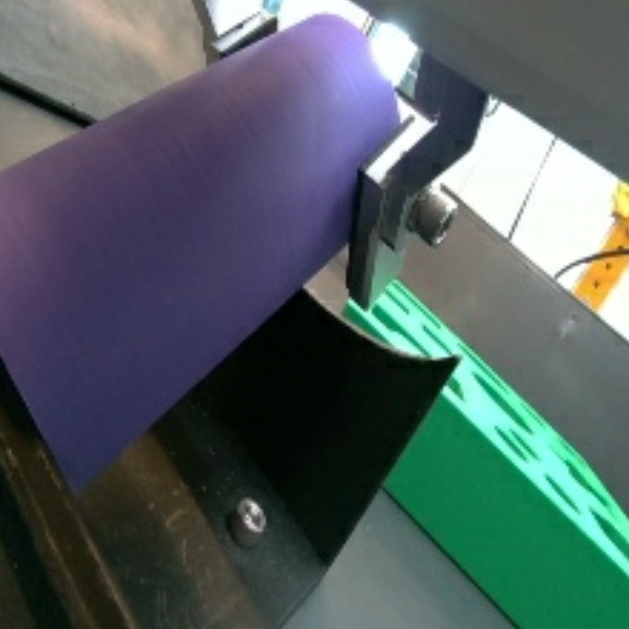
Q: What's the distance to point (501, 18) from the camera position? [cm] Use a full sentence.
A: In this image, the depth of point (501, 18) is roughly 6.2 centimeters.
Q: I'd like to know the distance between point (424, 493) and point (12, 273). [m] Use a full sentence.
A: Measured in 3D, the distance from point (424, 493) to point (12, 273) is 0.204 meters.
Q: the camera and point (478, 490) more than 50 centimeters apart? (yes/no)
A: no
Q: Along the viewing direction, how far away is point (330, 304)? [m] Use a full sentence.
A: From the viewpoint of this photo, point (330, 304) is 0.437 meters away.
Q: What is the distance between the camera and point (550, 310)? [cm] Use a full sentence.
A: Looking through the camera, point (550, 310) is about 52.0 centimeters away.
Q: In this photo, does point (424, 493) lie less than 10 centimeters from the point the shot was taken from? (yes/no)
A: no
